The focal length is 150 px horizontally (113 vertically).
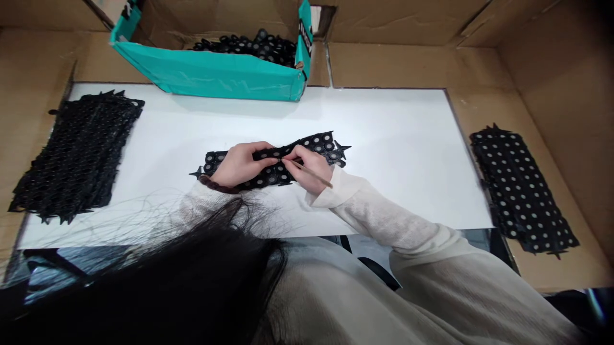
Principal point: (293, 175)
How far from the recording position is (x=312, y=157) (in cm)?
22.2

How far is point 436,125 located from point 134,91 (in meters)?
0.657

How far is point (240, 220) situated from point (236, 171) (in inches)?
4.53

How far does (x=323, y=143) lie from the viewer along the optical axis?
297mm

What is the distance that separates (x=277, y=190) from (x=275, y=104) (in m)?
0.244

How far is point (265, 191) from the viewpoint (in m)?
0.276

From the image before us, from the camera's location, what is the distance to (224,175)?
21.0 cm

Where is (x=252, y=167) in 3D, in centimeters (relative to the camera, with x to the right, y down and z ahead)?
(-6.1, -1.6, 22.5)

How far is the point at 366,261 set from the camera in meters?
0.465

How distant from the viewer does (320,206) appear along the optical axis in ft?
0.803

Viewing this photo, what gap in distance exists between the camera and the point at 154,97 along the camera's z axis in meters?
0.320

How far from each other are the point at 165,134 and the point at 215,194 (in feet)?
0.748

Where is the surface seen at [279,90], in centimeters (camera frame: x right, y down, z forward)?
(-2.7, -21.4, 28.6)

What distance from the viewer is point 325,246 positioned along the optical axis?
37.9 cm

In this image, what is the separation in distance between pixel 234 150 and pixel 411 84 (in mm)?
452

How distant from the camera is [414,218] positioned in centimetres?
22.1

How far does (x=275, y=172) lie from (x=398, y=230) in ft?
0.734

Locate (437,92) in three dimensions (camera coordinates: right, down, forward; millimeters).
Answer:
(340, -263, 358)
